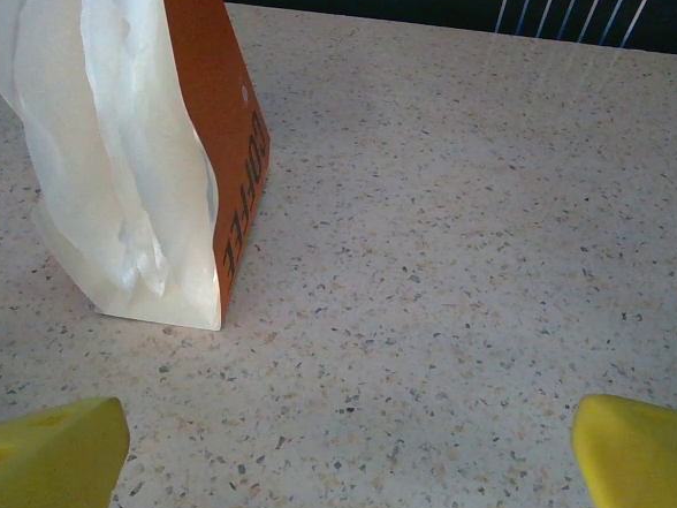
depth reading for the point at x=530, y=479	15.6 cm
depth reading for the point at x=411, y=297	20.4 cm
depth reading for the point at x=30, y=462	6.8 cm
depth reading for the point at x=492, y=379	17.9 cm
depth reading for the point at x=135, y=44	13.9 cm
depth reading for the point at x=349, y=54	34.9 cm
the point at x=623, y=233 camera distance	23.4 cm
